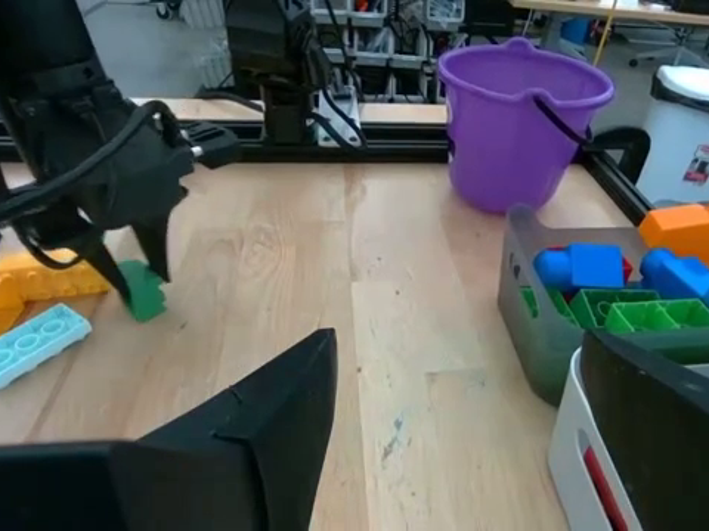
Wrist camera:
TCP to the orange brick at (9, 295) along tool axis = 206 millimetres
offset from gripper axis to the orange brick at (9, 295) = 293 millimetres to the left / 78 millimetres down
